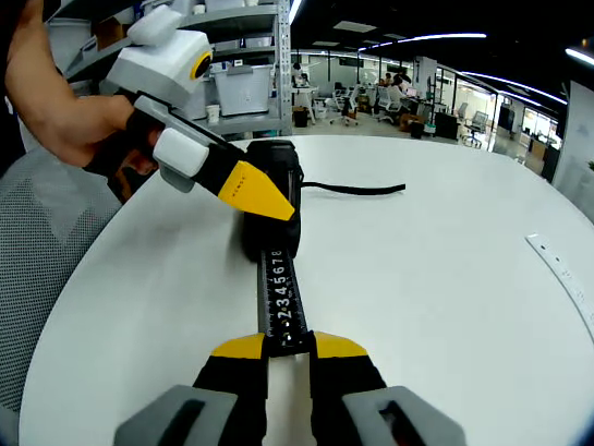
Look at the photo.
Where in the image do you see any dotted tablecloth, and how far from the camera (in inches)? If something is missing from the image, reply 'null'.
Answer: null
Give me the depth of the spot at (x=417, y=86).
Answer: 173.9 in
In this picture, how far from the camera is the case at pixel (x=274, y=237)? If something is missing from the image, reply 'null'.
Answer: 6.9 in
